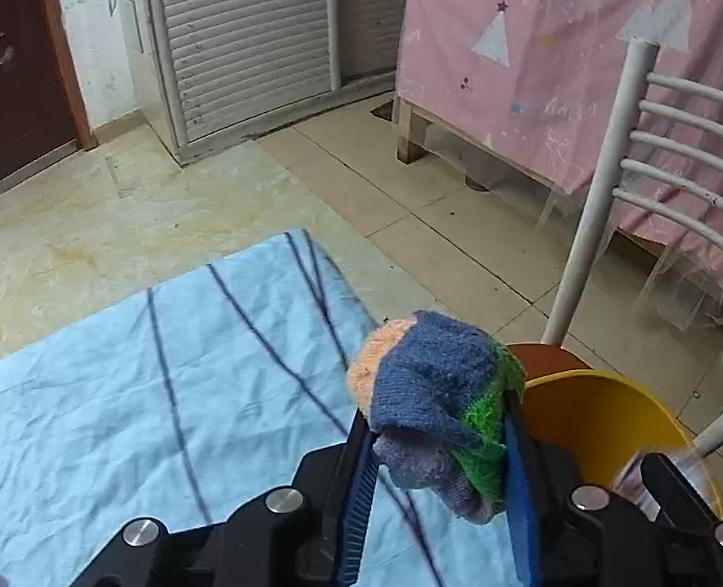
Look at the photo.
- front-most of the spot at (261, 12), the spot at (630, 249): The spot at (630, 249)
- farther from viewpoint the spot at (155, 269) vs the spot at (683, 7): The spot at (155, 269)
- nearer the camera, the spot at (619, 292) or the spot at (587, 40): The spot at (587, 40)
